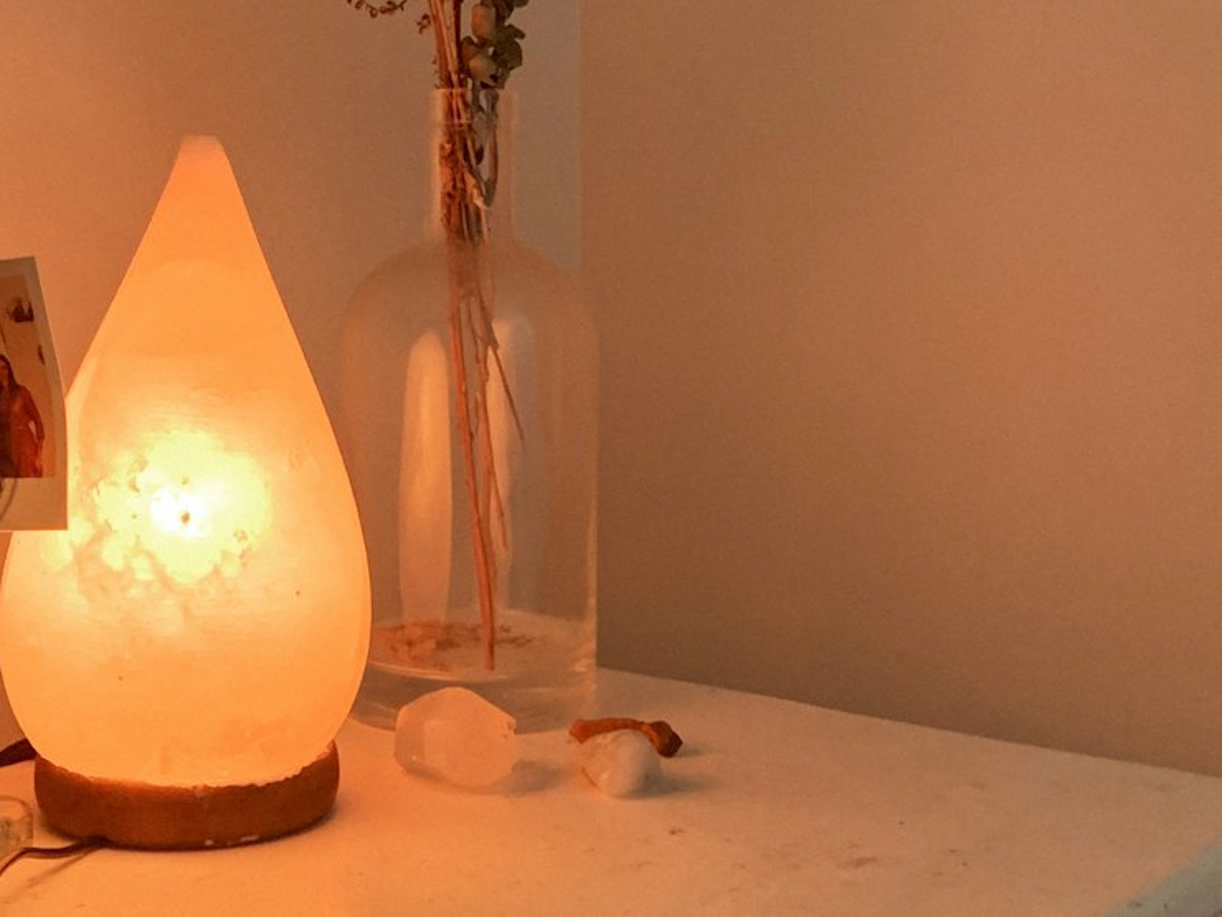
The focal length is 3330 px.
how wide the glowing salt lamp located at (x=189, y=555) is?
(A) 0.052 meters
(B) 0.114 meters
(B)
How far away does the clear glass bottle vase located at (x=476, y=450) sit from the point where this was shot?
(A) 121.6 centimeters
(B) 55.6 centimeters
(A)
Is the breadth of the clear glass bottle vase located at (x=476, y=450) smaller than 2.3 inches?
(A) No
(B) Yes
(A)
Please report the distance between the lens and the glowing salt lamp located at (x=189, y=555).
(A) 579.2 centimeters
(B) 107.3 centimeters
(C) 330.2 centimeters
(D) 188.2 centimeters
(B)
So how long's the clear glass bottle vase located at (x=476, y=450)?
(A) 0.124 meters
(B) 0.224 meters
(B)
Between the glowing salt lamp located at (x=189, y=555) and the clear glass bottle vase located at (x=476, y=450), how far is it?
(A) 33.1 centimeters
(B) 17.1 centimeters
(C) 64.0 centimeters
(B)
